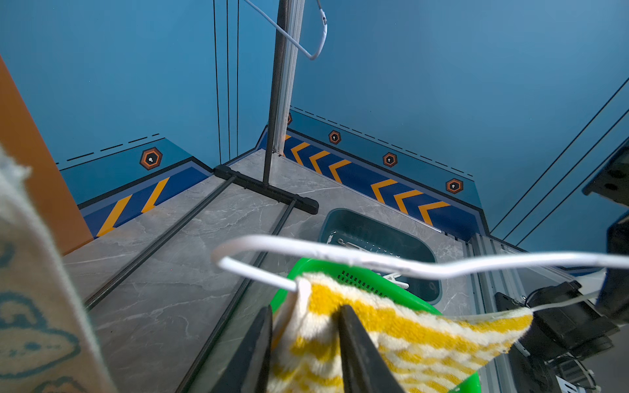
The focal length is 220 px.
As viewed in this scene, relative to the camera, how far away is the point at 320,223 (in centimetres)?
57.6

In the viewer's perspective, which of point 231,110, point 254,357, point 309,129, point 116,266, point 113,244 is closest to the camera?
point 254,357

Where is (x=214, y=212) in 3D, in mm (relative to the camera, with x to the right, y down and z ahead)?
(-224, 44, 529)

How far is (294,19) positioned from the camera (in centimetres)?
65.5

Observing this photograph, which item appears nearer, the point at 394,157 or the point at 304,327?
the point at 304,327

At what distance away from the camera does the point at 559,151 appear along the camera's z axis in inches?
20.69

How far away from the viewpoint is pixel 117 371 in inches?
11.20

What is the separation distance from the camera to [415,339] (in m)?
0.106

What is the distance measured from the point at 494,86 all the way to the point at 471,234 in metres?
0.406

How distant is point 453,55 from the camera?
0.539m

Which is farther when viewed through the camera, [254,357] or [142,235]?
[142,235]

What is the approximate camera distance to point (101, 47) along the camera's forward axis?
32.4 centimetres

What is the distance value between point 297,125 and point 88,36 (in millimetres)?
580

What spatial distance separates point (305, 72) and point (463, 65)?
0.437m

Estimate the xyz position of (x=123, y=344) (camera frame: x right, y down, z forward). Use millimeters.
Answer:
(-258, 197, 306)

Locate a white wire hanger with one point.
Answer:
[339, 252]

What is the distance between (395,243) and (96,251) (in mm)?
608

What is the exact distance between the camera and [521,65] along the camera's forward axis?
0.493m
